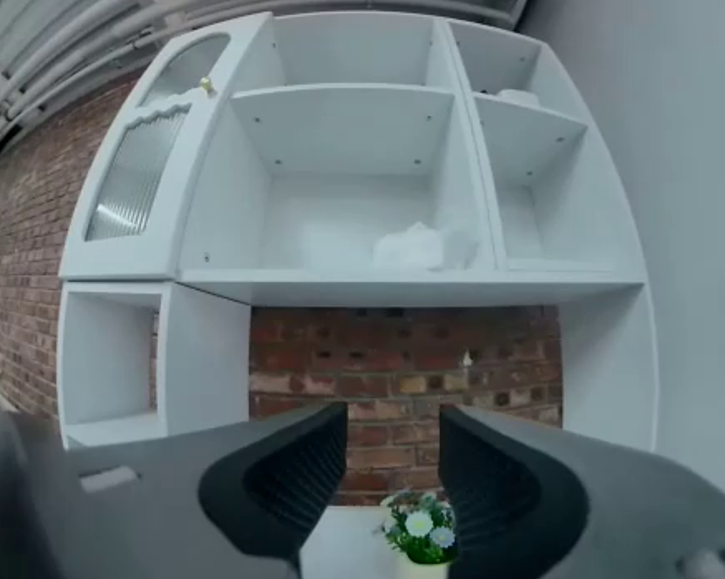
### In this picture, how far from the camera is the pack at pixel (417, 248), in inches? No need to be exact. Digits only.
11

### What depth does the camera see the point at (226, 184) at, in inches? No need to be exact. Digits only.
15

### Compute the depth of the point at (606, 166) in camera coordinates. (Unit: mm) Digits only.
299

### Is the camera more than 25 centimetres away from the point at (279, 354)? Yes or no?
Yes.

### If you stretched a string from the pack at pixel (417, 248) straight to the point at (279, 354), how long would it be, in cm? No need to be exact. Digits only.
43

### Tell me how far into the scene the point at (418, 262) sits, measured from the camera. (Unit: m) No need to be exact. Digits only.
0.28

